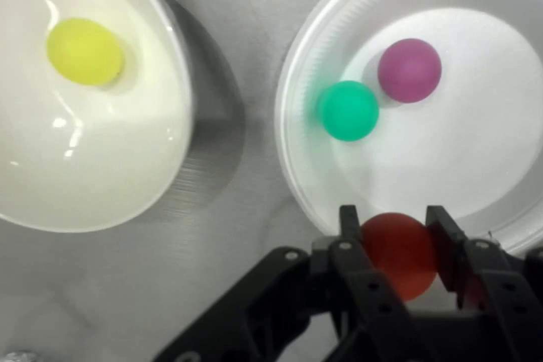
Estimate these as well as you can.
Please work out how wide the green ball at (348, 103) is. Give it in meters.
About 0.039 m.
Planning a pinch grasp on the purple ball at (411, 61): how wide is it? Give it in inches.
It's about 1.5 in across.
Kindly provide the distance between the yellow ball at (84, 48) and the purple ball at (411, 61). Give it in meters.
My estimate is 0.198 m.
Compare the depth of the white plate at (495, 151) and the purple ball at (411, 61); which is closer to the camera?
The nearer one is the purple ball.
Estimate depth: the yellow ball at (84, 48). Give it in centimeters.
I'd estimate 22.6 cm.
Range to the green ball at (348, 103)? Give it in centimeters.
Somewhere near 24.1 cm.
